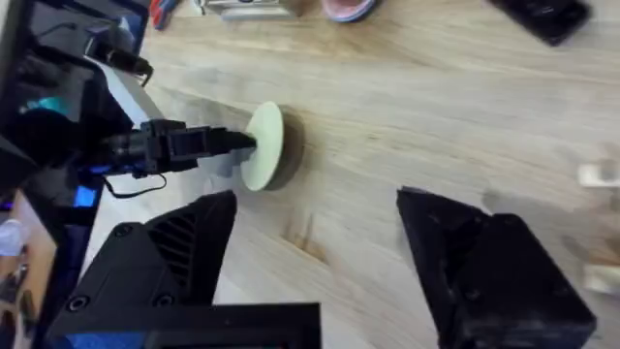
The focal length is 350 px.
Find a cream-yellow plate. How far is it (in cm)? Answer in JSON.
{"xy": [265, 126], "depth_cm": 45.5}
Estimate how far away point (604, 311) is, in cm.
23.8
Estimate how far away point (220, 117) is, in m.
0.548
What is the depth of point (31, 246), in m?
1.279
